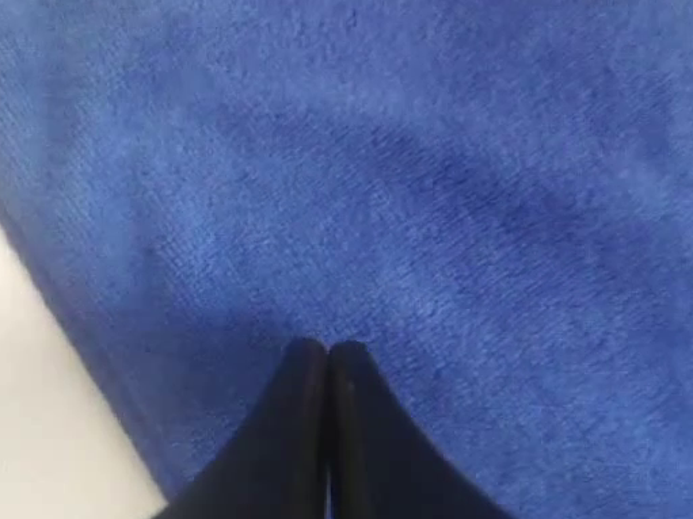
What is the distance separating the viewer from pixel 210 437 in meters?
0.133

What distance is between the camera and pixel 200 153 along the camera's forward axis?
136mm

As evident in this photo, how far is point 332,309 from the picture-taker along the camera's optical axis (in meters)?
0.135

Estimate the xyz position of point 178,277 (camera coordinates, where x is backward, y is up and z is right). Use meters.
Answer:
(-0.132, -0.003, -0.033)

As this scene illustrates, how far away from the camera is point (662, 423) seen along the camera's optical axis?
0.134 meters

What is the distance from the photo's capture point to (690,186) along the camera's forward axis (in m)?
0.137

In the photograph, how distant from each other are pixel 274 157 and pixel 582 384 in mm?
76

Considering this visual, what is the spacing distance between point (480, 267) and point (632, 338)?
3.2cm

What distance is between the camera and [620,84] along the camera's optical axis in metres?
0.138

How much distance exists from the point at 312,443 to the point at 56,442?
0.073 metres

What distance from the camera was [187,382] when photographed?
133 mm

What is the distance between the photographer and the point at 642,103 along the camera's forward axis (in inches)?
5.43

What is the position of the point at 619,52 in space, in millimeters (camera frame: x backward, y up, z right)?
(-139, 43, 56)

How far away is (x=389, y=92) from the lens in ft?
0.450

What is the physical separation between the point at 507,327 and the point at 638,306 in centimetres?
2.6

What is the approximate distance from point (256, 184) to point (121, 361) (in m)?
0.044

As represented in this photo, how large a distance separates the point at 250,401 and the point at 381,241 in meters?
0.041

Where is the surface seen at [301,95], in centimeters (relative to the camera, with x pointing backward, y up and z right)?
(-13.7, 3.4, -0.9)
